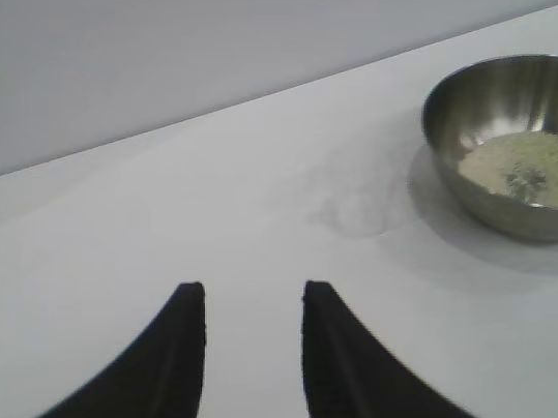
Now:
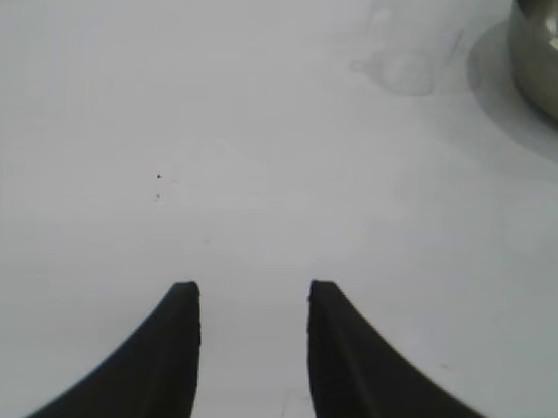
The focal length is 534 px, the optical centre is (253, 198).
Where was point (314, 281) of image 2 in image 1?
on the gripper
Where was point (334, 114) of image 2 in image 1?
[305, 274]
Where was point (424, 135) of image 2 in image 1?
[392, 273]
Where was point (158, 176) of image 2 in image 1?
hidden
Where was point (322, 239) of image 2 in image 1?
hidden
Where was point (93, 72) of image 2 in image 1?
[75, 293]
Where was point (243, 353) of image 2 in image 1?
out of view
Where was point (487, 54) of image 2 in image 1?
[422, 176]
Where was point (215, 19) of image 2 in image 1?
[174, 207]
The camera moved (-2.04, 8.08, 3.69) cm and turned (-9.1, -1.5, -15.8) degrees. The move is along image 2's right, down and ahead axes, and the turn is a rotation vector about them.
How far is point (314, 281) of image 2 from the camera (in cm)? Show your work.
Match in image 1: it moves with the camera, so can't triangulate
Depth by eye: about 38.6 cm
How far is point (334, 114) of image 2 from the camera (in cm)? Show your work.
Match in image 1: (305, 274)
Lens distortion: small
With the camera's turn undone = (305, 274) rotated by (9.1, 1.5, 15.8) degrees = (307, 203)
Parallax in y = 203 - 114 = 89 px
Pixels from centre = 203 - 198 = 5 px
Depth = (focal length * move down - pixels from centre * move ahead) / parallax = (534 * 8.08 - 5 * 3.69) / 89 = (4314.72 - 18.45) / 89 = 4296.27 / 89 = 48.3 cm
